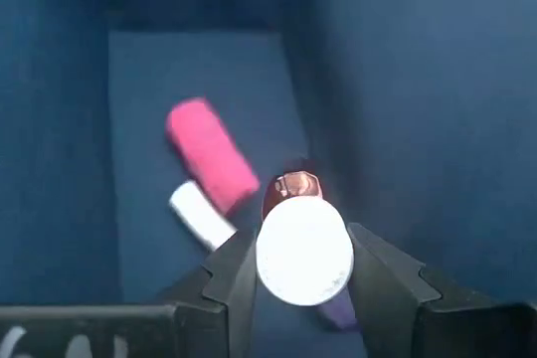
After a horizontal flip of the picture, which one should I tell a viewer is the leftmost, the white-capped tube near (304, 250) or the magenta roll near (210, 153)?
Answer:
the white-capped tube
When painting this scene from back to front, would the white-capped tube near (304, 250) be painted after the magenta roll near (210, 153)?
Answer:
yes
Suppose a calibration error shifted a marker from the white-capped tube near (304, 250) to the magenta roll near (210, 153). In which direction is the shift, left or right?
Answer:
left
In a y-up frame laid over the photo, is the y component of the offset vector from the white-capped tube near (304, 250) toward the purple roll near (337, 310) positive or negative?
Answer:
negative
